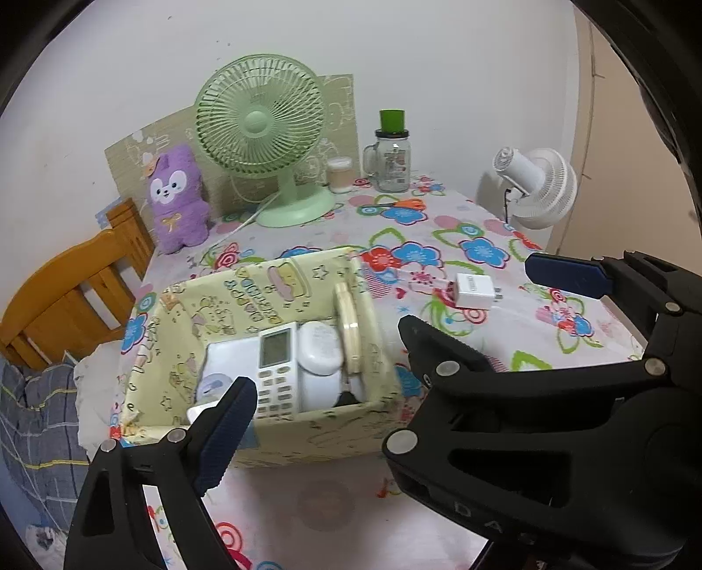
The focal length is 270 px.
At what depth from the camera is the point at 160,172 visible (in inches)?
15.67

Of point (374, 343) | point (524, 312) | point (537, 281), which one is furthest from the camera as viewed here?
point (524, 312)

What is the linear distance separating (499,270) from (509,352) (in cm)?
14.4

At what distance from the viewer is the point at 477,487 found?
0.142 ft

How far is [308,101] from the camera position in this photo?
0.311m

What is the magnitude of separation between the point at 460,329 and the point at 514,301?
9.8 centimetres

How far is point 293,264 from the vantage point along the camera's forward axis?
23.6 cm

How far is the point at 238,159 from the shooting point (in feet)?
1.152

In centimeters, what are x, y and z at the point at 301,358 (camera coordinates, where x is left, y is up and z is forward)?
(4.6, -4.7, 23.4)

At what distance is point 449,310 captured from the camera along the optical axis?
0.306 meters

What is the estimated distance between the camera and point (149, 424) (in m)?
0.149

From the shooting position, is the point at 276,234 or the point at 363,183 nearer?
the point at 276,234

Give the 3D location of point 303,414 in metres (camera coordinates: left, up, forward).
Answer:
(0.027, -0.058, 0.134)

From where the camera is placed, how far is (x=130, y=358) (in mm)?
286

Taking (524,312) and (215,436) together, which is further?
(524,312)

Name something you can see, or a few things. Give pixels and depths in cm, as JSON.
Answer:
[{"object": "white oval case", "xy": [319, 351], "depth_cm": 23.7}, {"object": "white remote", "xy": [275, 368], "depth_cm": 23.5}, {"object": "white charger", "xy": [472, 290], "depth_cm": 29.1}, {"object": "yellow cartoon-print fabric box", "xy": [281, 434], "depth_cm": 13.1}]

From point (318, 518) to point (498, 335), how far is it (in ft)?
0.848

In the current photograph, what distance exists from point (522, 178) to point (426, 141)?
0.307m
